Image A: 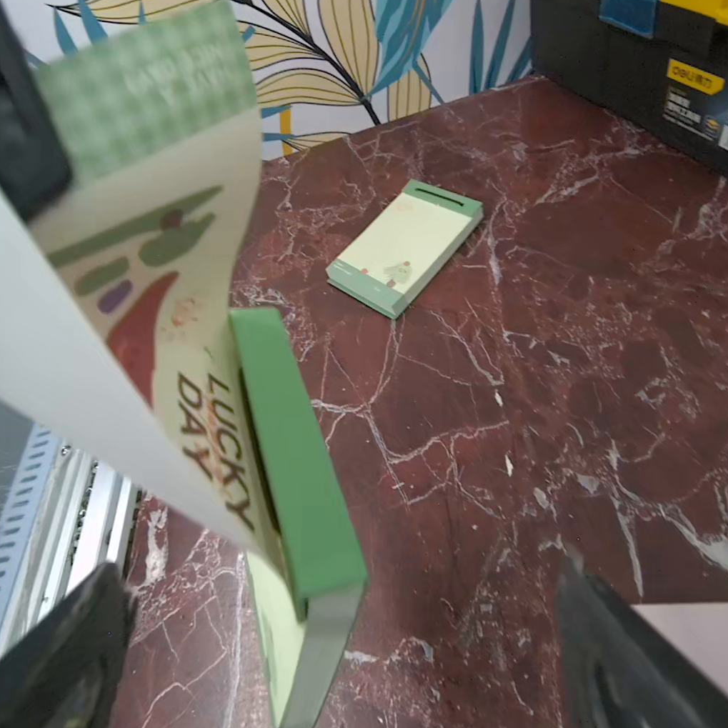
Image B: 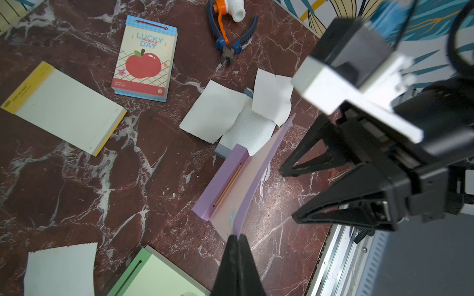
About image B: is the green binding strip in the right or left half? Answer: left
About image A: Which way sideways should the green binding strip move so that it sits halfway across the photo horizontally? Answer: right
